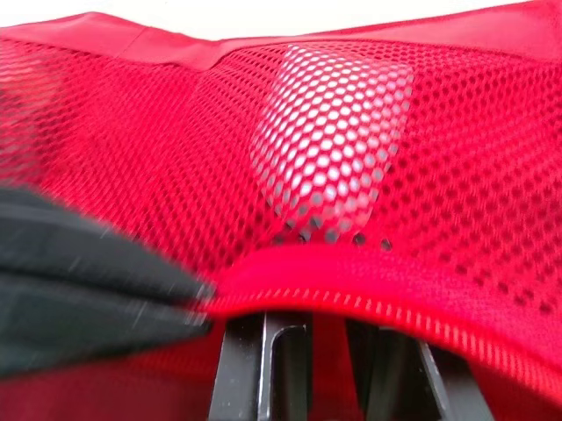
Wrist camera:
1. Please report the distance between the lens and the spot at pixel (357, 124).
Close to 94 mm.
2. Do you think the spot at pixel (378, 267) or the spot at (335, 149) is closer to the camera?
The spot at pixel (378, 267) is closer.
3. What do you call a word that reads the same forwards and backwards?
A palindrome
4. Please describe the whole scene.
A close-up view shows bright red mesh fabric with a smooth red band along its top and a ribbed red edge running across the lower part. A dark pointed gripper comes in from the left with its tips at that edge, and shiny black parts show below it. The background at the top is plain white.
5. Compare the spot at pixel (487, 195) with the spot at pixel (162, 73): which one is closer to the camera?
The spot at pixel (487, 195), by the look of it.
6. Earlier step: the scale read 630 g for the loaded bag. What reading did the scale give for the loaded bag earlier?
630 g
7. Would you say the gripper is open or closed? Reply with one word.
Closed
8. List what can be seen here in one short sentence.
There is red mesh fabric with a ribbed edge, a dark gripper at the left, some shiny black parts and a white background.
